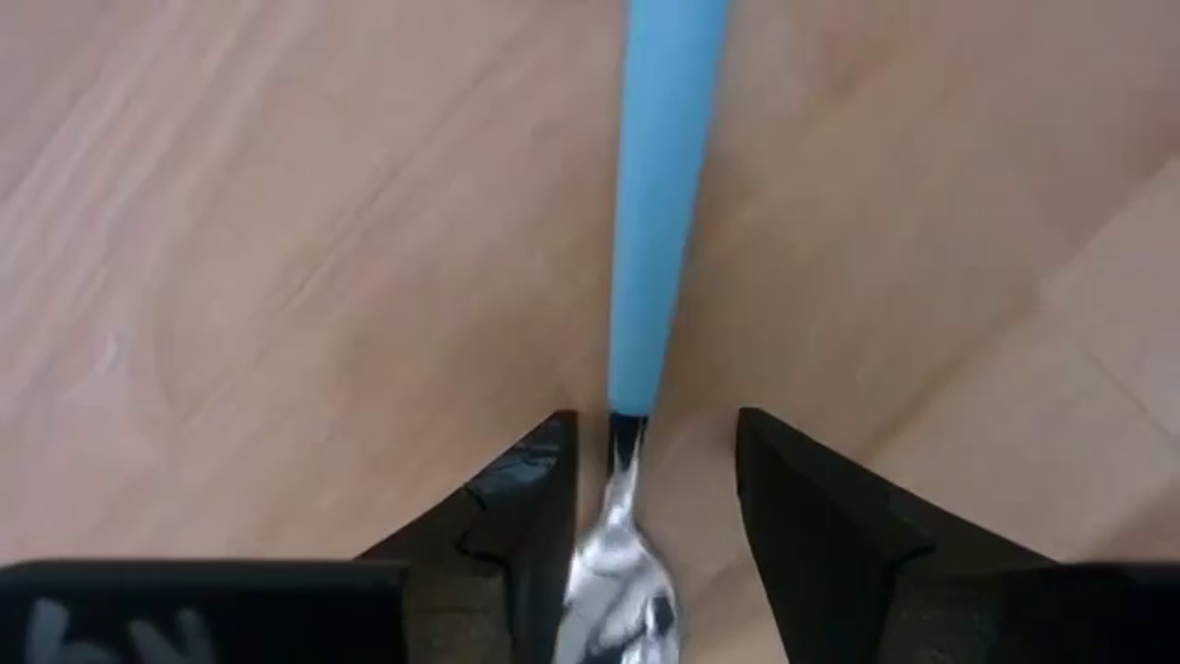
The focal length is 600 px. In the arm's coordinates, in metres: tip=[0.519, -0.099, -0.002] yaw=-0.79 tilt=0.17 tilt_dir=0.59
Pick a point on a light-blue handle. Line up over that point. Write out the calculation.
Light-blue handle: at (653, 163)
Spot straight below the gripper: (650, 441)
Offset right in the picture: about -0.001 m
Offset up in the picture: about 0.047 m
Picture right, in the arm's axes = (cos(yaw), sin(yaw)) = (cos(-0.79), sin(-0.79)) = (0.704, -0.710)
Picture up, in the arm's axes = (-sin(yaw), cos(yaw)) = (0.710, 0.704)
Move = offset right * picture right + offset up * picture up = -0.001 * (0.704, -0.710) + 0.047 * (0.710, 0.704) = (0.033, 0.034) m
Target = tip + move = (0.519, -0.099) + (0.033, 0.034) = (0.552, -0.065) m
Length of the move = sqrt(0.033^2 + 0.034^2) = 0.047 m
Lined up before moving (within 0.02 m)? 0.047 >= 0.02, so no
